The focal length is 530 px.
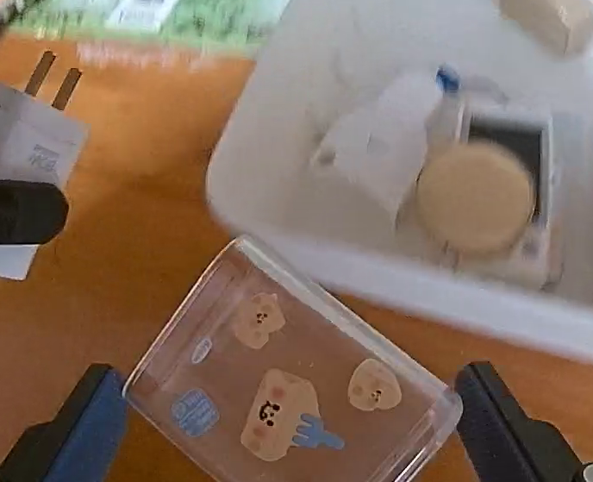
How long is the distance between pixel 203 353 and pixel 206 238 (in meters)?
0.190

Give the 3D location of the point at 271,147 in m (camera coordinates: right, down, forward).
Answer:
(-0.012, -0.045, 0.254)

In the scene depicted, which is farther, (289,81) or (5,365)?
(5,365)

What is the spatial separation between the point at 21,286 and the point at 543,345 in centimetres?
32.0

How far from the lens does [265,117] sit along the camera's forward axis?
0.242 meters

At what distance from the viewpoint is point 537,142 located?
9.92 inches

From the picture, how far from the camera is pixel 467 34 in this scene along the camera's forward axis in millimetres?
312

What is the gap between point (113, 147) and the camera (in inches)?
13.75

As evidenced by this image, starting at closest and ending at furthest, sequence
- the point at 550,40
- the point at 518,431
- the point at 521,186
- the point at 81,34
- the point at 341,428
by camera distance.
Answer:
the point at 518,431 < the point at 341,428 < the point at 521,186 < the point at 550,40 < the point at 81,34

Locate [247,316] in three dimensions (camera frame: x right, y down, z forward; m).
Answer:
(-0.011, 0.017, 0.121)

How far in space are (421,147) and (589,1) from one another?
156mm

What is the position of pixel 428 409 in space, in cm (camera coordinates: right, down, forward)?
(2.8, 3.6, 10.8)

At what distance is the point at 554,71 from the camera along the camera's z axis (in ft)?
0.954

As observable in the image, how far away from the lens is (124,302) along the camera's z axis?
30.5 cm

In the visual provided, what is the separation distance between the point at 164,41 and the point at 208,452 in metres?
0.334

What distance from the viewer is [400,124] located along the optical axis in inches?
11.01

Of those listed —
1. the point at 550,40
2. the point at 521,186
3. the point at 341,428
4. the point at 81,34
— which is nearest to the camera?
the point at 341,428

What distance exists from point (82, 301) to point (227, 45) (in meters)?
0.200

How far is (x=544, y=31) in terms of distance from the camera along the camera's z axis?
0.931 feet

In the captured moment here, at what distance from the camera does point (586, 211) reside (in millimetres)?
254

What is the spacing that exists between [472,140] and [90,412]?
0.743 ft

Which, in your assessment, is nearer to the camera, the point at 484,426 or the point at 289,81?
the point at 484,426

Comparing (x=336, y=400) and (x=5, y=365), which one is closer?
(x=336, y=400)
